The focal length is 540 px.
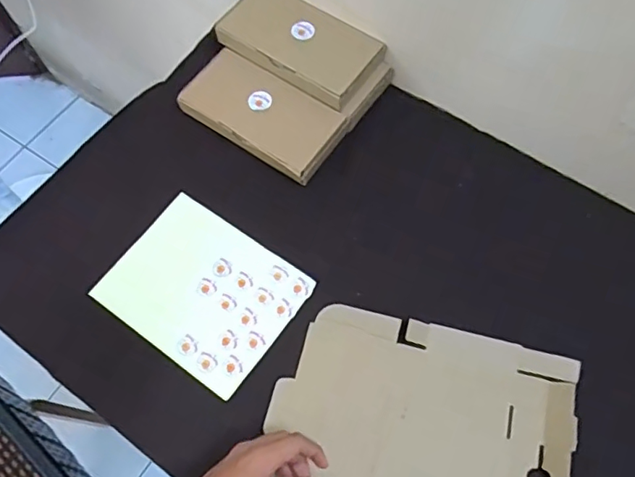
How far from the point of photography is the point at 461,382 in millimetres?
583

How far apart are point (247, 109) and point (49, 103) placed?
1.299 m

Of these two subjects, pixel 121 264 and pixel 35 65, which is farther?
pixel 35 65

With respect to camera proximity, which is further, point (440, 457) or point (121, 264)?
point (121, 264)

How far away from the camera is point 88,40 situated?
1.409 m

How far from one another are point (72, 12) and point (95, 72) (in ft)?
0.823

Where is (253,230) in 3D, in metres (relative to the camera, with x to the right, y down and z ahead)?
(-0.083, -0.011, 0.706)

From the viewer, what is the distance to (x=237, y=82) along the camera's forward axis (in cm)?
70.6

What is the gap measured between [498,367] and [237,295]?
11.81 inches

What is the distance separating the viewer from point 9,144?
1.624m

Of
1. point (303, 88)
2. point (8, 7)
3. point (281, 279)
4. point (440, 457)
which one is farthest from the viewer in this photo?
point (8, 7)

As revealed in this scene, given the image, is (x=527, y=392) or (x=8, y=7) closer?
(x=527, y=392)

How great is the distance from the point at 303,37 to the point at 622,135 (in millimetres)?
397

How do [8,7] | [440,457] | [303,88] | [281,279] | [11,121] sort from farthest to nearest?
[11,121] → [8,7] → [303,88] → [281,279] → [440,457]

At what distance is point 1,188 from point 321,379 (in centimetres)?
104.4

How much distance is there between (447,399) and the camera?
1.899 ft

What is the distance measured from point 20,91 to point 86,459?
3.918ft

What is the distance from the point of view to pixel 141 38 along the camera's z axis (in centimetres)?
146.9

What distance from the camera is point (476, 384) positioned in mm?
582

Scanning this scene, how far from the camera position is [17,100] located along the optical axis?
66.89 inches

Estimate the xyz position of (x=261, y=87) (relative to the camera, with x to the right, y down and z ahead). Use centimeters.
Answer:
(-7.3, -19.7, 70.5)

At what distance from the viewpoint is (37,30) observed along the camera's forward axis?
1324mm

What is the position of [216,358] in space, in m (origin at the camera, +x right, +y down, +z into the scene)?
(-0.111, 0.132, 0.596)
